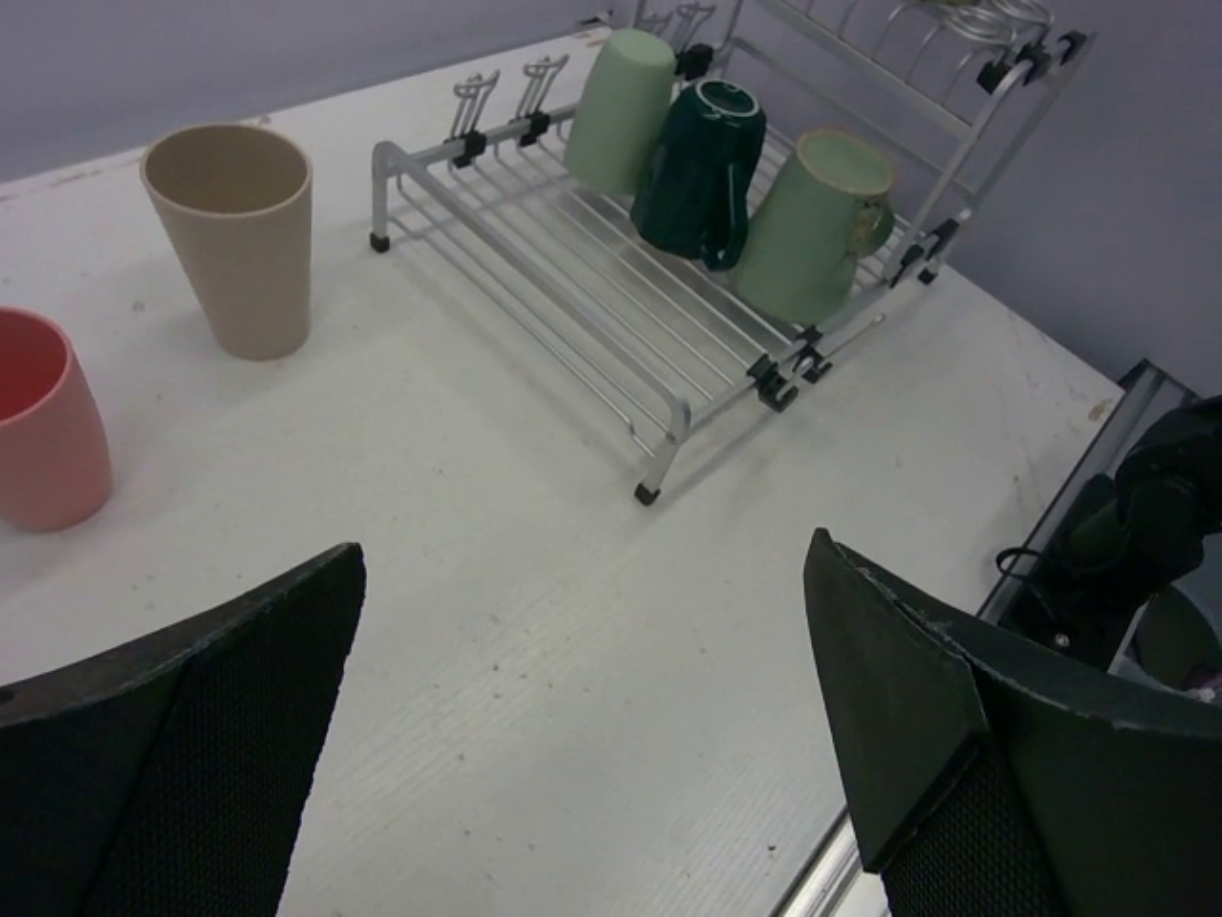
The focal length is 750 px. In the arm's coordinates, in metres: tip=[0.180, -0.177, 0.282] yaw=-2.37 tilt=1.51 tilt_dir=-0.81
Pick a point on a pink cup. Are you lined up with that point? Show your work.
Pink cup: at (52, 438)
Where the gripper would land, going straight down: (484, 856)
Offset right in the image: about -0.225 m
Offset up in the image: about 0.153 m
Image right, in the arm's axes = (cos(yaw), sin(yaw)) = (cos(-2.37), sin(-2.37)) = (-0.717, -0.697)
Image up, in the arm's axes = (-sin(yaw), cos(yaw)) = (0.697, -0.717)
Move = offset right * image right + offset up * image up = -0.225 * (-0.717, -0.697) + 0.153 * (0.697, -0.717) = (0.268, 0.047) m
New position = tip + move = (0.180, -0.177) + (0.268, 0.047) = (0.448, -0.130) m
Distance to move = sqrt(0.268^2 + 0.047^2) = 0.272 m
Lined up (within 0.02 m)? 0.272 >= 0.02, so no
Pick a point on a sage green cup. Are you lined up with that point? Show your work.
Sage green cup: at (825, 214)
Where the gripper would land, going straight down: (484, 856)
Offset right in the image: about 0.182 m
Offset up in the image: about 0.375 m
Image right, in the arm's axes = (cos(yaw), sin(yaw)) = (cos(-2.37), sin(-2.37)) = (-0.717, -0.697)
Image up, in the arm's axes = (-sin(yaw), cos(yaw)) = (0.697, -0.717)
Move = offset right * image right + offset up * image up = 0.182 * (-0.717, -0.697) + 0.375 * (0.697, -0.717) = (0.131, -0.396) m
New position = tip + move = (0.180, -0.177) + (0.131, -0.396) = (0.311, -0.573) m
Distance to move = sqrt(0.131^2 + (-0.396)^2) = 0.417 m
Lined up (within 0.02 m)? 0.417 >= 0.02, so no
